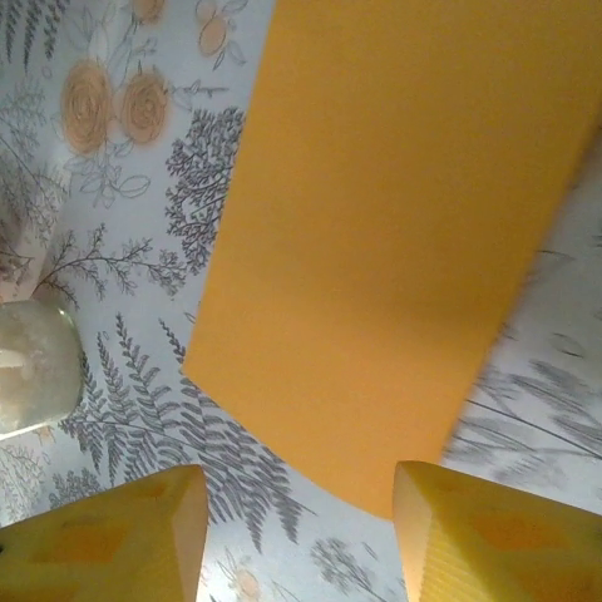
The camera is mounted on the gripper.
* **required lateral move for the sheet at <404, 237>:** Right.
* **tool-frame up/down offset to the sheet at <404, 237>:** Up: 3 cm.
